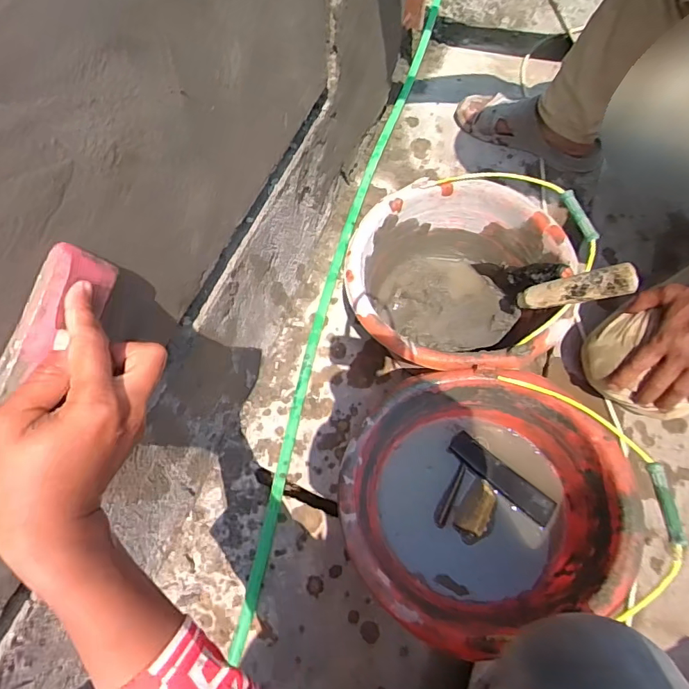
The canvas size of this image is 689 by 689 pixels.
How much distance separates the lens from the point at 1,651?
1.270 feet

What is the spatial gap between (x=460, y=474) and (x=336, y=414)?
22.4 cm

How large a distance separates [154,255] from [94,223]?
0.079 metres

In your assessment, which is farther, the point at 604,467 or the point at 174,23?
the point at 604,467

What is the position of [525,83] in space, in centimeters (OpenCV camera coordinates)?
(40.6, -58.5, 106.3)

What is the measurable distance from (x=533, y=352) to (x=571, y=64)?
570 mm

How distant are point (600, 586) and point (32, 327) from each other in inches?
20.70

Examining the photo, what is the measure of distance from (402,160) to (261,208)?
1.624 feet

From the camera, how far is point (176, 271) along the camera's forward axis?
16.78 inches

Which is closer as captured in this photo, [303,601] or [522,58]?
[303,601]

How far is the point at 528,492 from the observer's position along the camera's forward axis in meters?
0.577

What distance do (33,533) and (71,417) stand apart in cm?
6.5

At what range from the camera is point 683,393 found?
0.620m

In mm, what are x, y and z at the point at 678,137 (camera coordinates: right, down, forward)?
(563, -349, 800)

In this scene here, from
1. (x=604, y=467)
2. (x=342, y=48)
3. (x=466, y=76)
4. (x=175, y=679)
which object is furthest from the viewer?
(x=466, y=76)

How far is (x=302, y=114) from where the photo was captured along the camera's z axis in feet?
1.884

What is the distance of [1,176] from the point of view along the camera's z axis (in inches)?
9.44

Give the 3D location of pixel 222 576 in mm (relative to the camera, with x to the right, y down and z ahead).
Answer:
(-167, 318, 649)

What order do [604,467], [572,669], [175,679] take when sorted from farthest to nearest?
[604,467] → [175,679] → [572,669]

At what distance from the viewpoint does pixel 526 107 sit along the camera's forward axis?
2.997 ft

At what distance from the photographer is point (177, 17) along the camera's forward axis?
0.322m

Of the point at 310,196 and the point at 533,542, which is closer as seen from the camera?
the point at 533,542

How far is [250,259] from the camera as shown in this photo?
1.905 ft
